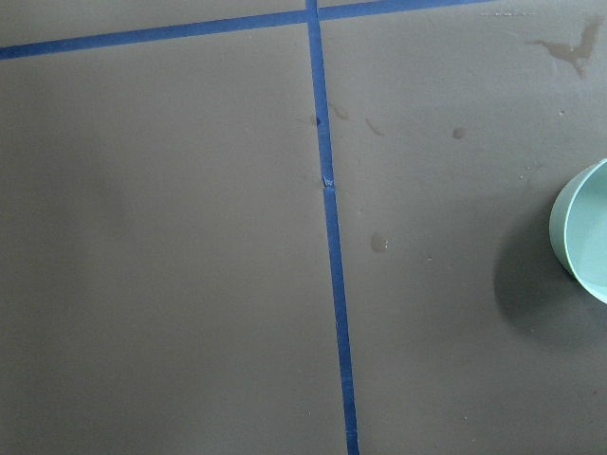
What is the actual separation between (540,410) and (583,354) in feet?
0.194

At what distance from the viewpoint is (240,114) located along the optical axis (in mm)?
354

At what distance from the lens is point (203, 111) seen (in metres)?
0.354

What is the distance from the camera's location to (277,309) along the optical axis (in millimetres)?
366

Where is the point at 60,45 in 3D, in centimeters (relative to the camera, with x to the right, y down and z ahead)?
(-19.6, -14.9, 35.3)

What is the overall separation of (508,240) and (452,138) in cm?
9.3

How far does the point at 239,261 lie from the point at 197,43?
17.7cm

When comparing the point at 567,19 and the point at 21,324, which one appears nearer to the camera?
the point at 567,19

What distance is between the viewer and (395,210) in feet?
1.170

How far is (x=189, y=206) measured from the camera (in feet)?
1.184

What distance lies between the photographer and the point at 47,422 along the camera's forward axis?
0.377m

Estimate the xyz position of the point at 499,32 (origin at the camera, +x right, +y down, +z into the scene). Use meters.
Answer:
(0.152, -0.154, 0.342)

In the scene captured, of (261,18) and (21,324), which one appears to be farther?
(21,324)

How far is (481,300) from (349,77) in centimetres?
21.0

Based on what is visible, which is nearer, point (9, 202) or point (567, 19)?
point (567, 19)

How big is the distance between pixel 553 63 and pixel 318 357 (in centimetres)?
30.0

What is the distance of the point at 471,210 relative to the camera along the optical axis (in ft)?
1.163

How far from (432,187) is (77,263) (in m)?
0.299

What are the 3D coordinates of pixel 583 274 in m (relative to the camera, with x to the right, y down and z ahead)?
(0.222, 0.035, 0.349)

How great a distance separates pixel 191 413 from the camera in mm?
374

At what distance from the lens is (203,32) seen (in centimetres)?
34.9
